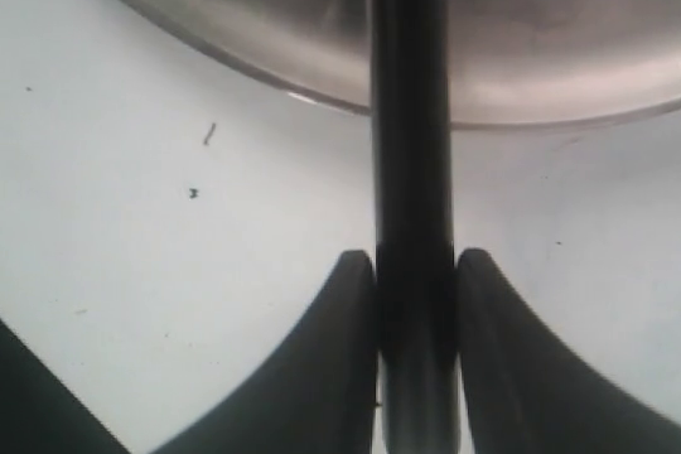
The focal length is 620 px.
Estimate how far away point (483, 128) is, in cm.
16.7
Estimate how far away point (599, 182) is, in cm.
17.5
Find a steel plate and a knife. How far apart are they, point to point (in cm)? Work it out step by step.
Steel plate: at (566, 17), depth ≈ 15.4 cm
Knife: at (411, 105), depth ≈ 11.2 cm
Difference in the image plane ≈ 4.6 cm
Depth difference = 15.4 − 11.2 = 4.2 cm
Straight-line distance = √(difference in the image plane² + depth difference²) = √(4.6² + 4.2²) = 6.2 cm
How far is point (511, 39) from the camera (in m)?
0.156
